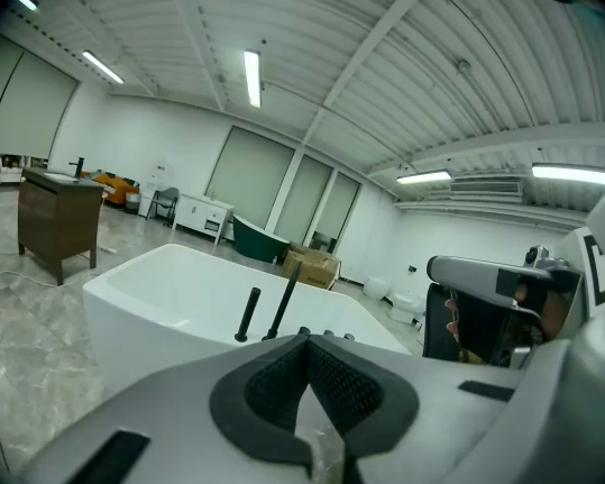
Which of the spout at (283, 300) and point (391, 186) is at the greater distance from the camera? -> point (391, 186)
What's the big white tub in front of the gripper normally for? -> It's for taking a bath in.
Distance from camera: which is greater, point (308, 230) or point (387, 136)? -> point (308, 230)
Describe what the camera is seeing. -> A wide-angle view over a grey and black gripper into a large white room with a white bathtub, black tub fittings, cabinets, a cardboard box and long ceiling lights.
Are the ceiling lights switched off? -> No, they're lit.
